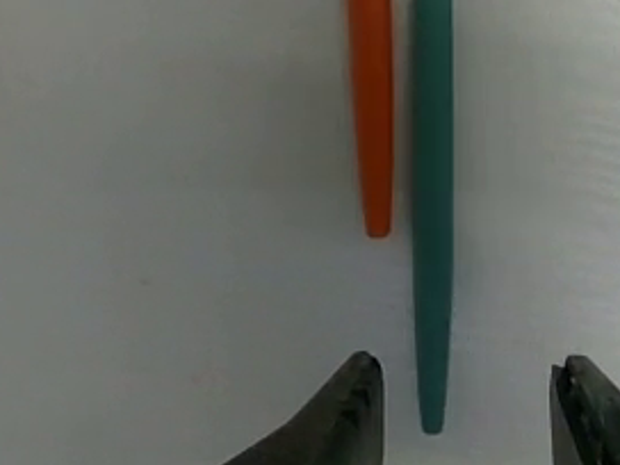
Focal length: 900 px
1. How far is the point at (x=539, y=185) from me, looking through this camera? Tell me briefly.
In camera coordinates, the point at (x=539, y=185) has a depth of 17.6 centimetres.
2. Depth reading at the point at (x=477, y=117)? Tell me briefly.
The distance between the lens and the point at (x=477, y=117) is 17.3 centimetres.
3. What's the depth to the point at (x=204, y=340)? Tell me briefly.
Measured from the camera, the point at (x=204, y=340) is 20.0 centimetres away.
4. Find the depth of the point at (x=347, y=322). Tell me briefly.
Measured from the camera, the point at (x=347, y=322) is 19.3 centimetres away.
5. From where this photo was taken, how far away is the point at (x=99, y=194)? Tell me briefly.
From the viewpoint of this photo, the point at (x=99, y=194) is 19.3 centimetres away.
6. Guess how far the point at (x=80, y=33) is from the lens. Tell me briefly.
Seen from the camera, the point at (x=80, y=33) lies at a depth of 18.2 centimetres.
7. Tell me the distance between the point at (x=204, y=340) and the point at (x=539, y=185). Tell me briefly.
Measured in 3D, the distance from the point at (x=204, y=340) to the point at (x=539, y=185) is 7.9 centimetres.
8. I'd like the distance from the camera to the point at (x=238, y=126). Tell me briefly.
From the lens, the point at (x=238, y=126) is about 18.3 centimetres away.
